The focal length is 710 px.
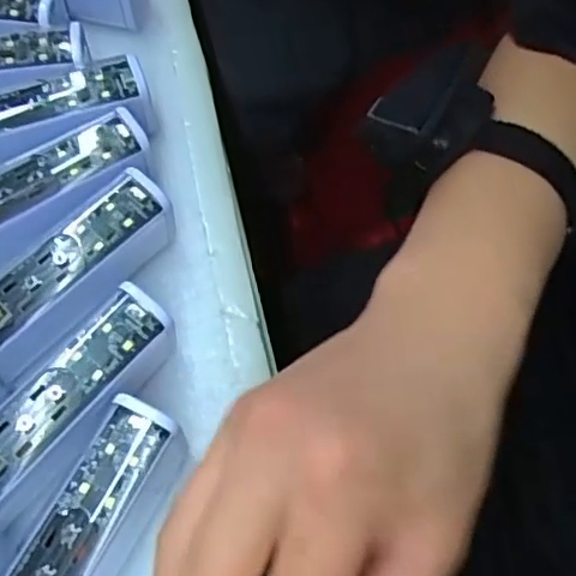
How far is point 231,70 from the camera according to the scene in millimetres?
553

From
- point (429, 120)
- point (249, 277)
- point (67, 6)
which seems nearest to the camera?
point (429, 120)

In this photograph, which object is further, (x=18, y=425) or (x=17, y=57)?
(x=17, y=57)

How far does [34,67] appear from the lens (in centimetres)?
34.3

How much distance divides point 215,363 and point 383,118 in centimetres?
12.9

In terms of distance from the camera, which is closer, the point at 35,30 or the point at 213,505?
the point at 213,505

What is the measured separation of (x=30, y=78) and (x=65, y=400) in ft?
0.536

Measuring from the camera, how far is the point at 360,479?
19.9 cm

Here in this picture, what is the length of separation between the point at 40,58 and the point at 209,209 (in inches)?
4.45

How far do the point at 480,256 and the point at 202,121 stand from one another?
0.172 m

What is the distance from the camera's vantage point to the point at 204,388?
0.309 m

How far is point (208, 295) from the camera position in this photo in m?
0.328

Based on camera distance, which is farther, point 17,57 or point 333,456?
point 17,57

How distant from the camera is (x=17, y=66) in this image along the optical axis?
34.3cm

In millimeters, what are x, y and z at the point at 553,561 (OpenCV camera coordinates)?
(160, 164, 435)

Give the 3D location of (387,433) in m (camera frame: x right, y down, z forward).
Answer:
(0.029, 0.043, 0.212)

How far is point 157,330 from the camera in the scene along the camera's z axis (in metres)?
0.288

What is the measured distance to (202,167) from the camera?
1.193ft

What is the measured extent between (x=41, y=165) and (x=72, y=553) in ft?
0.550

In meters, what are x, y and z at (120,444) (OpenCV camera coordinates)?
(-0.063, 0.059, 0.268)

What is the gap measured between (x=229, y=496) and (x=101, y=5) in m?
0.288

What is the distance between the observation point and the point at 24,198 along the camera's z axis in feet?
1.015

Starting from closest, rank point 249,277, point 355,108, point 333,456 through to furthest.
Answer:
point 333,456 < point 249,277 < point 355,108
